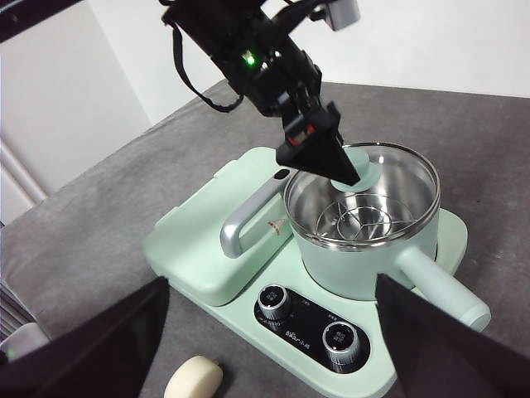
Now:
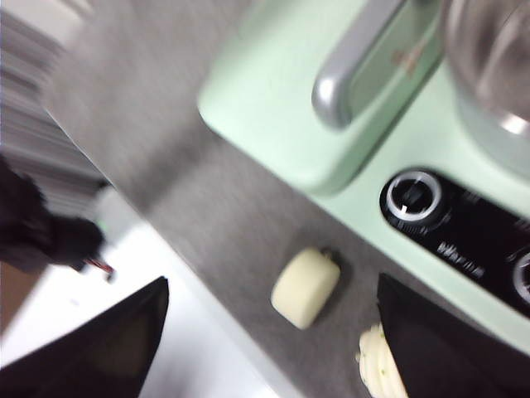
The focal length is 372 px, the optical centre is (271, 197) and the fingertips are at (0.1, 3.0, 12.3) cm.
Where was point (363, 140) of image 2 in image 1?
[248, 265]
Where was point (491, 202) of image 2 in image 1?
[316, 305]
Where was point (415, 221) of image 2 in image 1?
[273, 314]
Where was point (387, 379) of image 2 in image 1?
out of view
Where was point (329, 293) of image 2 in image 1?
[212, 392]
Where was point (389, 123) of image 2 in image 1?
[264, 263]
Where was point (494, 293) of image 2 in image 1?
[314, 357]
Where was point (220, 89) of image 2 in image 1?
[162, 236]
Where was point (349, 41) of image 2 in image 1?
[245, 208]
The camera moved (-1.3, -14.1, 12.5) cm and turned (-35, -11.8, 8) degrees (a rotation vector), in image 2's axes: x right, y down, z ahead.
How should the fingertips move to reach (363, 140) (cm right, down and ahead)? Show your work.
In image 1: (248, 265)
Lens distortion: small
Without the rotation = (248, 265) rotated by (35, 11.8, -8) degrees = (322, 23)
Shift in y = 23 - 140 = -117 px
Pixels from centre = 23 - 197 = -174 px
Depth = (focal length * move down - pixels from centre * move ahead) / shift = (372 * (-14.1) - (-174) * 12.5) / (-117) = (-5245.2 - (-2175)) / (-117) = -3070.2 / (-117) = 26.2 cm
Right of the camera = (x - centre x) * depth / focal length = (363 - 271) * 26.2 / 372 = 6.5 cm
Down from the camera = (y - centre y) * depth / focal length = (140 - 197) * 26.2 / 372 = -4.0 cm
Offset = (right, down, depth) - fingertips = (6.5, -4.0, 26.2) - (0.1, 3.0, 12.3) = (6.4, -7.0, 13.9) cm
Would closing now pinch that exact spot? no
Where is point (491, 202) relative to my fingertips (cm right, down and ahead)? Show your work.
In image 1: (316, 305)
Lens distortion: small
Without the rotation = (316, 305) rotated by (35, 11.8, -8) degrees = (400, 56)
Shift in y = 56 - 202 = -146 px
Pixels from centre = 56 - 197 = -141 px
Depth = (focal length * move down - pixels from centre * move ahead) / shift = (372 * (-14.1) - (-141) * 12.5) / (-146) = (-5245.2 - (-1762.5)) / (-146) = -3482.7 / (-146) = 23.9 cm
Right of the camera = (x - centre x) * depth / focal length = (491 - 271) * 23.9 / 372 = 14.1 cm
Down from the camera = (y - centre y) * depth / focal length = (202 - 197) * 23.9 / 372 = 0.3 cm
Offset = (right, down, depth) - fingertips = (14.1, 0.3, 23.9) - (0.1, 3.0, 12.3) = (14.0, -2.7, 11.6) cm
Would closing now pinch that exact spot? no
